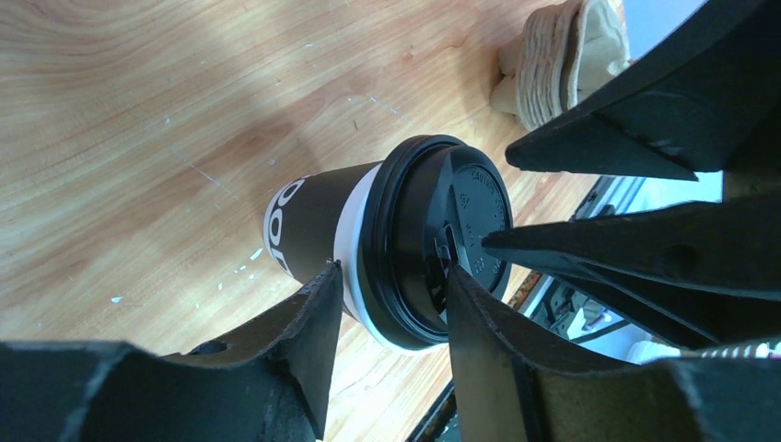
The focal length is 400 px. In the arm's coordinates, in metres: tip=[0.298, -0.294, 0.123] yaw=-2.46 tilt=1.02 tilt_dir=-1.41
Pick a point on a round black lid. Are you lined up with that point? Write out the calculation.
Round black lid: at (433, 241)
Going straight down, the gripper lands at: (393, 271)
Error right in the picture ≈ 0.007 m
Error up in the picture ≈ 0.012 m
Picture right, in the arm's axes = (cos(yaw), sin(yaw)) = (cos(-2.46), sin(-2.46)) = (-0.777, -0.630)
Picture up, in the arm's axes = (-sin(yaw), cos(yaw)) = (0.630, -0.777)
Move = error right × picture right + error up × picture up = 0.007 × (-0.777, -0.630) + 0.012 × (0.630, -0.777) = (0.002, -0.014) m
Target = tip + move = (0.298, -0.294) + (0.002, -0.014) = (0.300, -0.308) m
Length of the move = √(0.002² + (-0.014)²) = 0.014 m
Lined up (within 0.02 m)? 0.014 < 0.02, so yes
